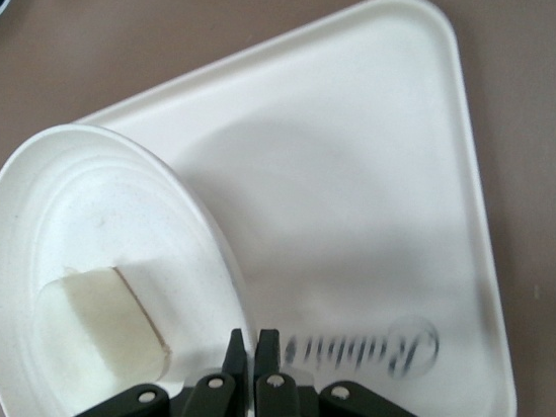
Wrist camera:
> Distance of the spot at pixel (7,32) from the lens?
I'd say 35.7 centimeters.
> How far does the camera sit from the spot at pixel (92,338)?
Roughly 19.6 centimeters.
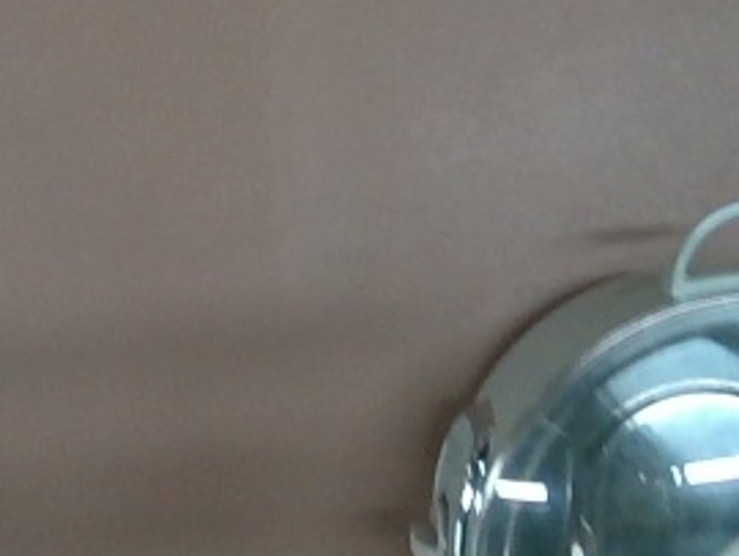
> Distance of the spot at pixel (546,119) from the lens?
I'd say 55.5 centimeters.
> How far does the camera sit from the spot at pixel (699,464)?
Roughly 53.0 centimeters.
